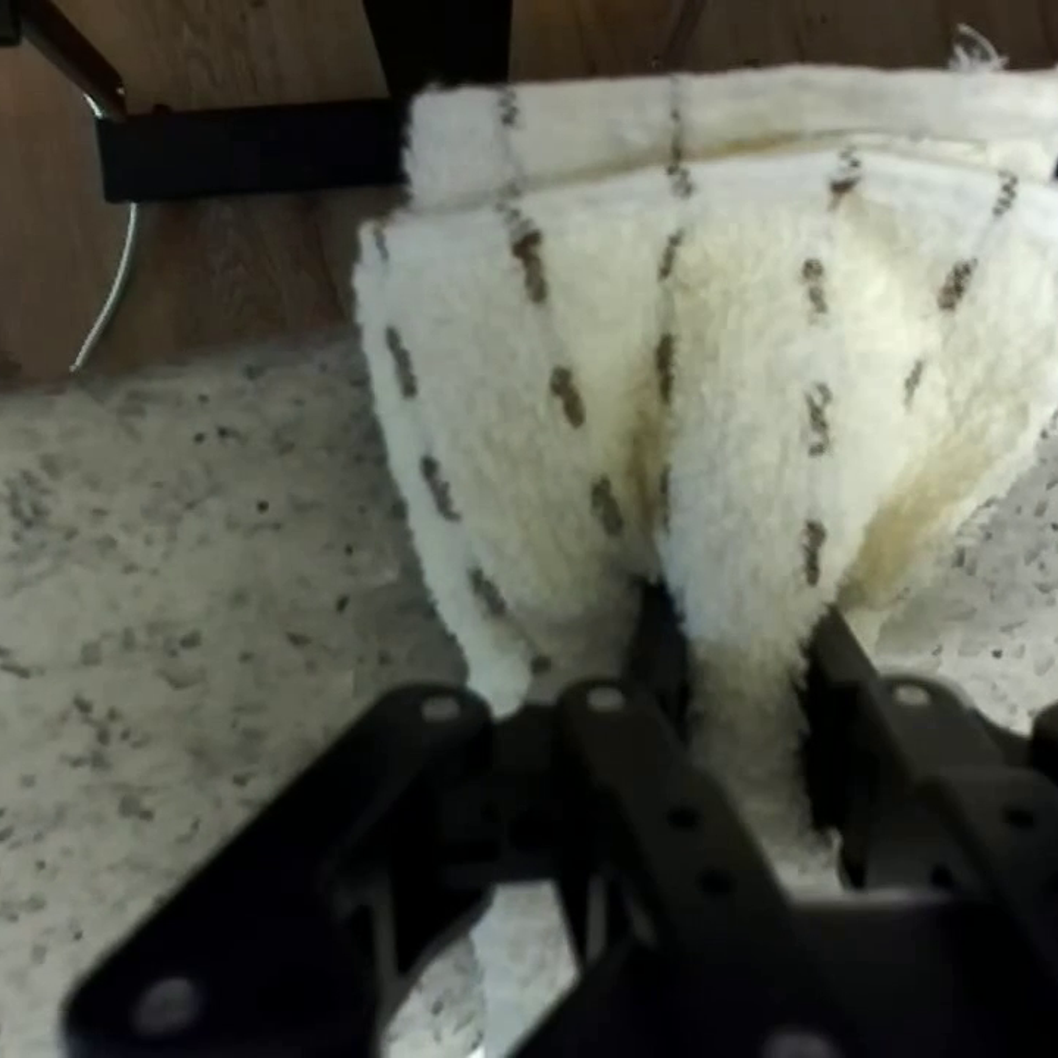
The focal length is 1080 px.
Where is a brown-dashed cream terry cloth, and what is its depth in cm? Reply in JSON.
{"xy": [747, 288], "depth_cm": 14.0}
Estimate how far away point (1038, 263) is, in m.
0.141
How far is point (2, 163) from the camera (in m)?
1.011
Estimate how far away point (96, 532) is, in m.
0.177
